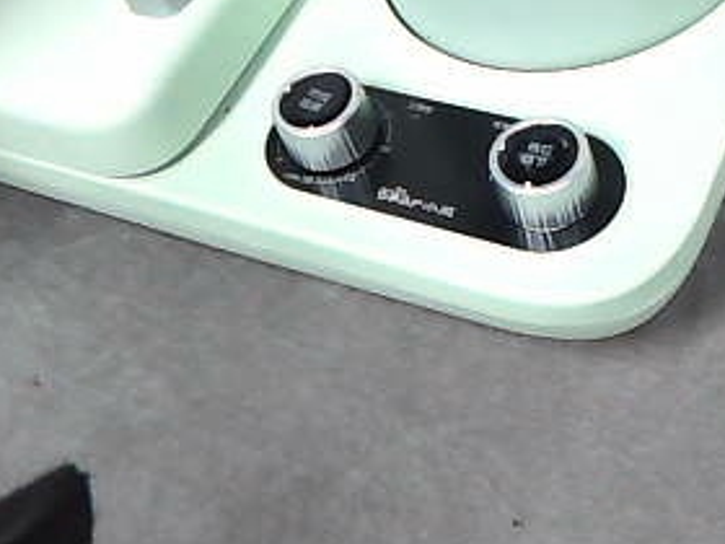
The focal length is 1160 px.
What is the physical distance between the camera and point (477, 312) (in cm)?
38.1

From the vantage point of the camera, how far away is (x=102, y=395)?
1.488 feet

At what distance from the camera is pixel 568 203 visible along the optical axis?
36.2cm

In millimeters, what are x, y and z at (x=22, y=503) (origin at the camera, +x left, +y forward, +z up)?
(32, 116, -22)

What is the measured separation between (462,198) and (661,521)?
0.12 m

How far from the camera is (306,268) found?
0.42 metres

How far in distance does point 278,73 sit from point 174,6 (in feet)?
0.15

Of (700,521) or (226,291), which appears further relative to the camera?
(226,291)

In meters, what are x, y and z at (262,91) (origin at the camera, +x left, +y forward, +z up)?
(0.037, 0.439, 0.067)

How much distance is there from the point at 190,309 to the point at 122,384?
0.123 feet

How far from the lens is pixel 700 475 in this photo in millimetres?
368

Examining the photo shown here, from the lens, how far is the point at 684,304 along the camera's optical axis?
402 mm

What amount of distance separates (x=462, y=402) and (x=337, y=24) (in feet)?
0.50

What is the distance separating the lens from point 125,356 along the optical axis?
0.46 meters

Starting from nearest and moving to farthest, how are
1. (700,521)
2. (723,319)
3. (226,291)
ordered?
(700,521), (723,319), (226,291)

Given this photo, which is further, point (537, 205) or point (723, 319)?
point (723, 319)

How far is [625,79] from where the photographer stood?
395 mm

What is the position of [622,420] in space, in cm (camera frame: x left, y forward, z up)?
(-8.7, 38.6, -5.0)

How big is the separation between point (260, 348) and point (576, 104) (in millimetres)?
149

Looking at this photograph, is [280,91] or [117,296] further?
[117,296]

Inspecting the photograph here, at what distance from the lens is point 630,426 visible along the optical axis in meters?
0.38

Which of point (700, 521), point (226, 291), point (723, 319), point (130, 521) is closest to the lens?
point (700, 521)

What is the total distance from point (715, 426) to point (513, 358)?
7.4cm
